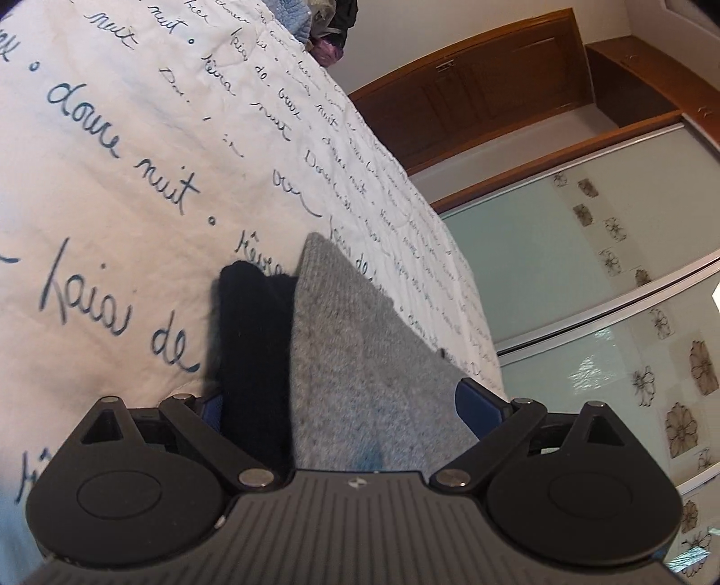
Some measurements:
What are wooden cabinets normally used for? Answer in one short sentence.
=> They are used for storing things.
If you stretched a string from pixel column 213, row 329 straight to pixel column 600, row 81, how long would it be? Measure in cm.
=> ~298.5 cm
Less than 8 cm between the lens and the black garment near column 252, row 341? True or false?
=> false
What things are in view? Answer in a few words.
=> Grey and black cloth, white fabric with writing, glossy floral panels, brown wooden cabinets, black gripper
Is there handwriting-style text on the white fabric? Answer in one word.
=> Yes
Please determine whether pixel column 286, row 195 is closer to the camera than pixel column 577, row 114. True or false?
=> true
